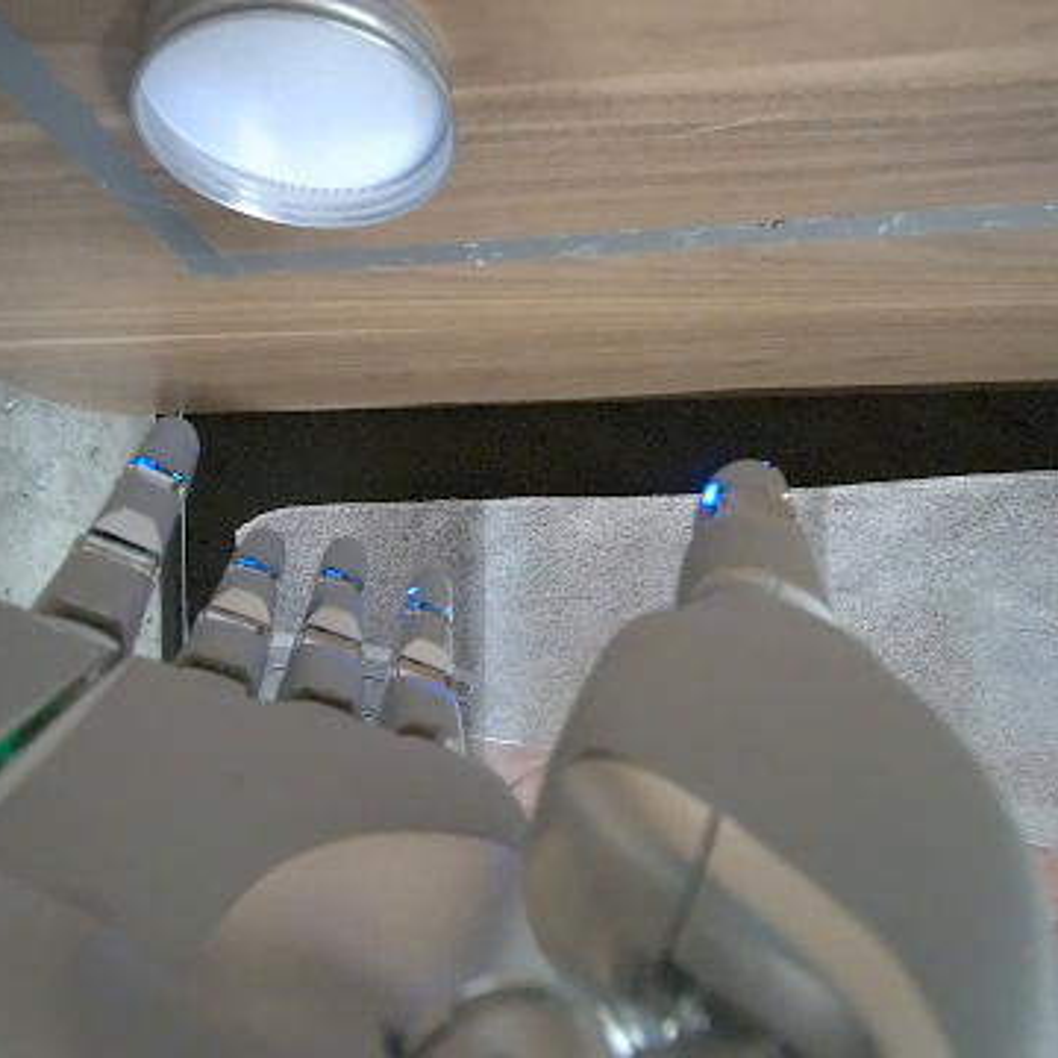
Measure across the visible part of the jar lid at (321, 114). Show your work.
True span: about 8.5 cm
Endpoints: (130, 114), (451, 114)
Apparent span = 451 - 130 = 321 px
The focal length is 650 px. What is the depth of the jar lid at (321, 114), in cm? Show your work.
Depth = focal length * true span / apparent span = 650 * 8.5 / 321 = 17.2 cm
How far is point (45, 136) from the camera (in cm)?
19.6
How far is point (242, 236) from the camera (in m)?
0.254
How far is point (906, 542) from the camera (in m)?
0.431
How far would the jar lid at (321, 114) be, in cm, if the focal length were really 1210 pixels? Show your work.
Depth = focal length * true span / apparent span = 1210 * 8.5 / 321 = 32.0 cm
